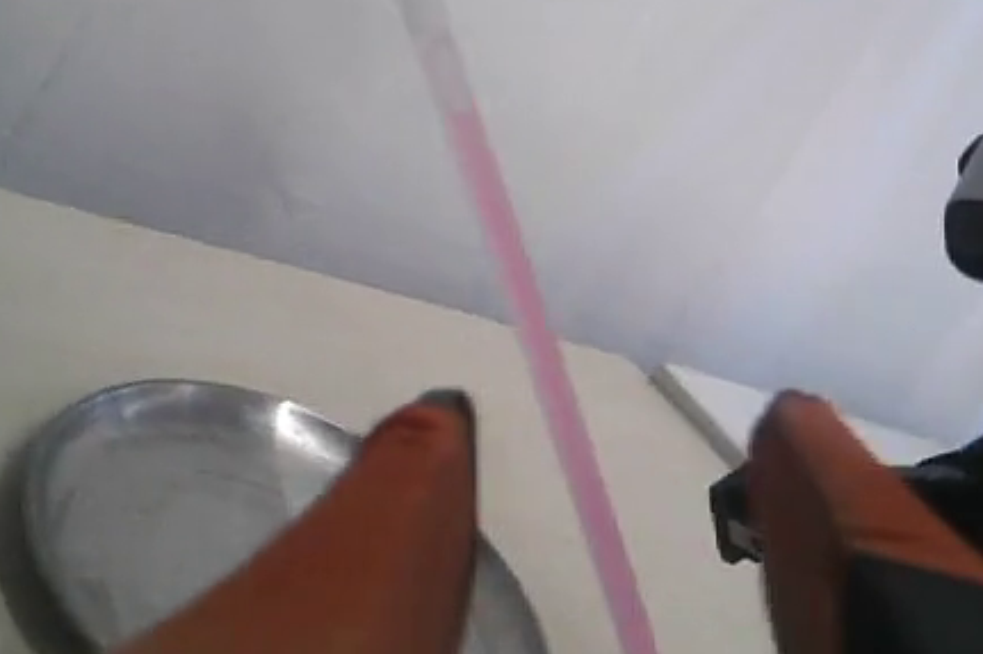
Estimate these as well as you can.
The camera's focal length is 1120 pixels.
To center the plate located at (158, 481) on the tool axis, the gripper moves 20cm to the left and 23cm down.
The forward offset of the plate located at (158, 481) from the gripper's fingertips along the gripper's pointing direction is 31cm.
